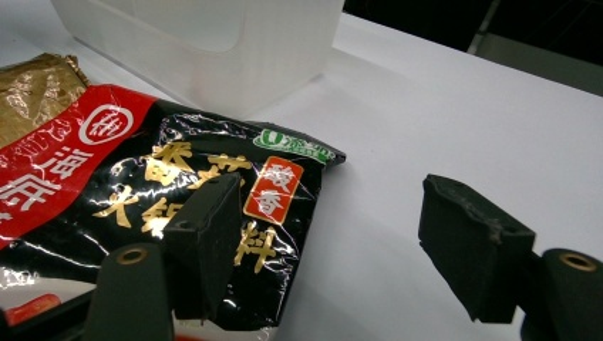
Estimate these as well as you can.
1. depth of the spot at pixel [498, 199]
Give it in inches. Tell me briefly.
Depth: 7.5 inches.
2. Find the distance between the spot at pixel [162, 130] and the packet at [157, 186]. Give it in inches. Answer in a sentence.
That's roughly 1.3 inches.
